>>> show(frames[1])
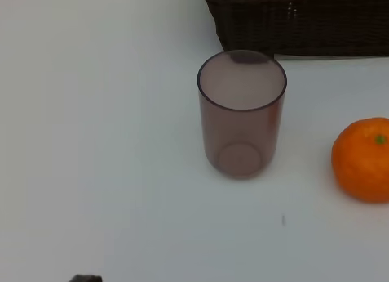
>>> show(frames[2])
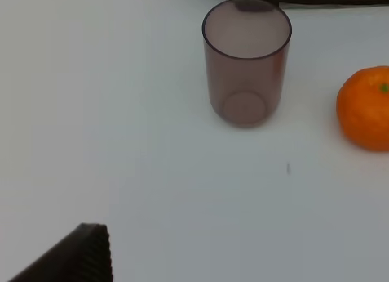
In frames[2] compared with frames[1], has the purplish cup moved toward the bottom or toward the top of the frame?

toward the top

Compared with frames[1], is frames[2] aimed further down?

yes

